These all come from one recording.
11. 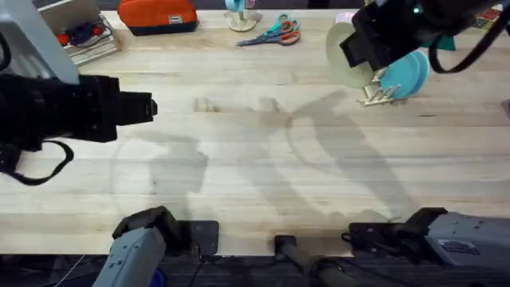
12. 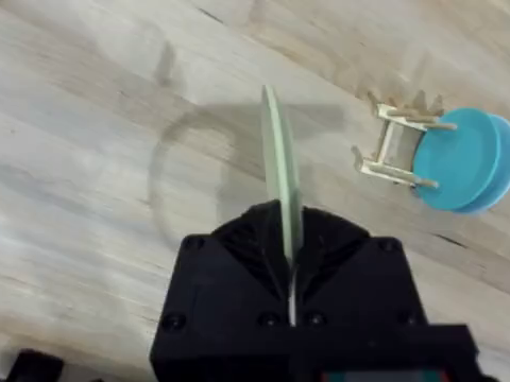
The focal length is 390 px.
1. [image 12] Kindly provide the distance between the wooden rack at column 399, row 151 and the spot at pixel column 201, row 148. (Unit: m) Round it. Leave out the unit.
0.24
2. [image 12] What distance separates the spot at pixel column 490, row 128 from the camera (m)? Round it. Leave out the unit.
0.37
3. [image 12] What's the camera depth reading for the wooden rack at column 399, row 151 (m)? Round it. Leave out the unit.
0.47
